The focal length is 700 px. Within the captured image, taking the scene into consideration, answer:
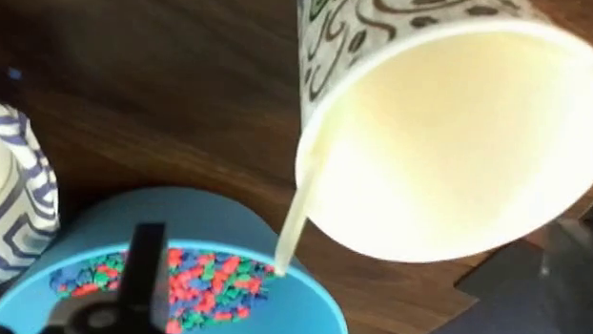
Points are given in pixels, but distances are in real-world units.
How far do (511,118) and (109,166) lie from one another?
0.682 feet

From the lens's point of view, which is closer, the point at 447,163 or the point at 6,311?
the point at 447,163

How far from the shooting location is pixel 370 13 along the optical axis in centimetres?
18.7

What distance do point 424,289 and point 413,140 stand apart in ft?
0.822

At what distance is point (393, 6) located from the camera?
0.184m

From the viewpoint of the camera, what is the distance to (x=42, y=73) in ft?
0.986

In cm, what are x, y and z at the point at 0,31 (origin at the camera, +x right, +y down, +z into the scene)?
(-12.5, -5.8, 28.4)

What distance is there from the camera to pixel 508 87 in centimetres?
20.0

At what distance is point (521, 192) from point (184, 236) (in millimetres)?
140

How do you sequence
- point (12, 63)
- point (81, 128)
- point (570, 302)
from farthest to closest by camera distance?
1. point (81, 128)
2. point (12, 63)
3. point (570, 302)

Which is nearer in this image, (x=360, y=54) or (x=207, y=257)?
(x=360, y=54)

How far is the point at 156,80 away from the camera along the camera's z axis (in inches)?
12.26

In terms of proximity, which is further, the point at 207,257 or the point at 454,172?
the point at 207,257

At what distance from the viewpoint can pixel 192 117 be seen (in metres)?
0.328

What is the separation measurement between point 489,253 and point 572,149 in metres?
0.230

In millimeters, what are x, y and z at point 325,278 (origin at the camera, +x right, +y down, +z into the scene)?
(17, 67, 424)

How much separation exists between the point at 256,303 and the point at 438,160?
0.757ft

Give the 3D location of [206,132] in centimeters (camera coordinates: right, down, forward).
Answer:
(-4.4, -1.7, 33.6)

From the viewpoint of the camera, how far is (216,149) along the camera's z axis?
1.130 ft

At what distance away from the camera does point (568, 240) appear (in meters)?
0.156

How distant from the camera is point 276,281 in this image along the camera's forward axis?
400 mm

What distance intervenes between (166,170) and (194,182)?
0.017 m

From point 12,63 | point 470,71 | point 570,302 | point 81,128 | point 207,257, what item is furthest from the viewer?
point 207,257
